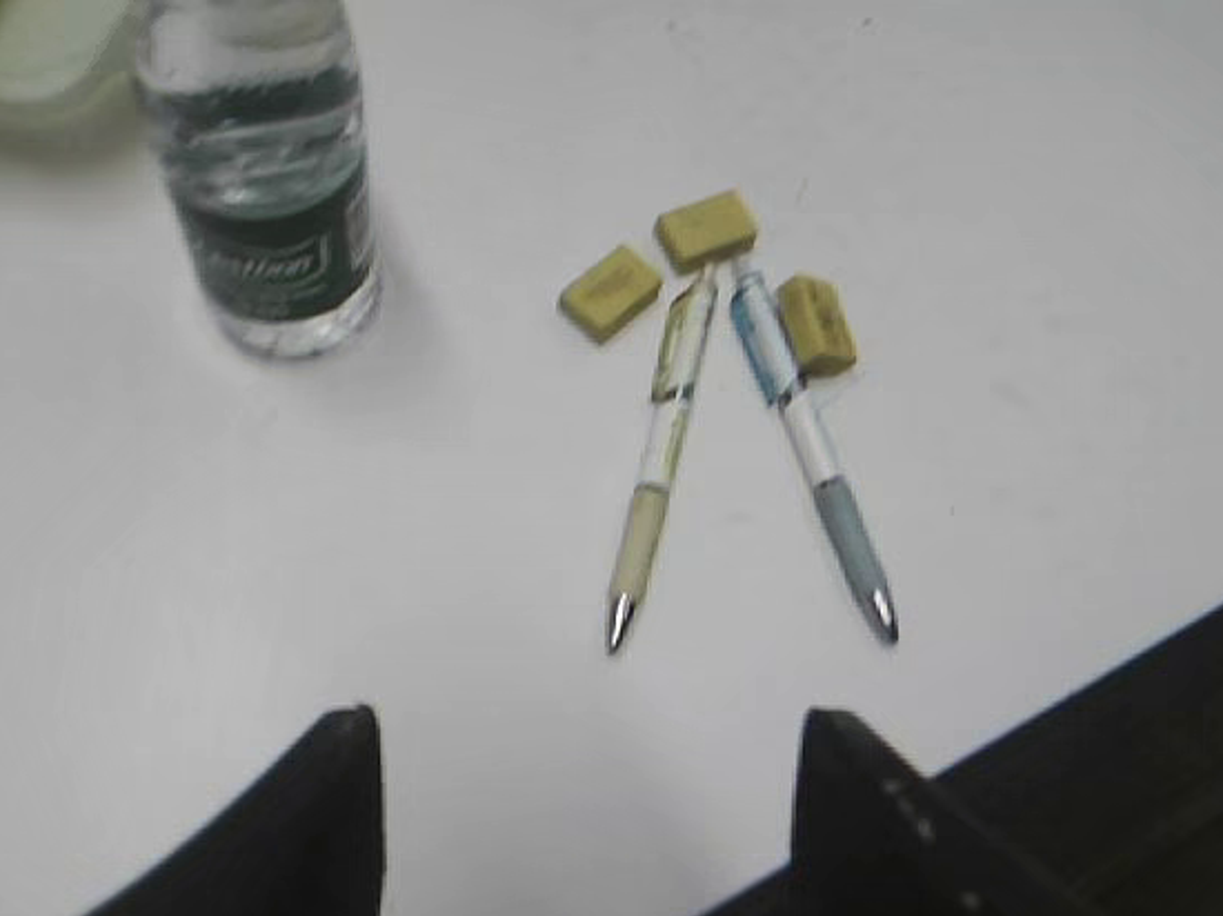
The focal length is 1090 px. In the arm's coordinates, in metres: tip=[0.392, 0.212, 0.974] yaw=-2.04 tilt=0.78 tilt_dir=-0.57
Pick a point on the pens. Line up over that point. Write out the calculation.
Pens: at (657, 456)
Going straight down, the gripper lands at: (502, 907)
Offset right in the picture: about 0.047 m
Offset up in the picture: about 0.140 m
Picture right, in the arm's axes = (cos(yaw), sin(yaw)) = (cos(-2.04), sin(-2.04)) = (-0.452, -0.892)
Picture up, in the arm's axes = (-sin(yaw), cos(yaw)) = (0.892, -0.452)
Move = offset right * picture right + offset up * picture up = 0.047 * (-0.452, -0.892) + 0.140 * (0.892, -0.452) = (0.104, -0.105) m
Goal = tip + move = (0.392, 0.212) + (0.104, -0.105) = (0.496, 0.107) m
Distance to move = sqrt(0.104^2 + (-0.105)^2) = 0.148 m
Lined up already (within 0.02 m)? 0.148 >= 0.02, so no
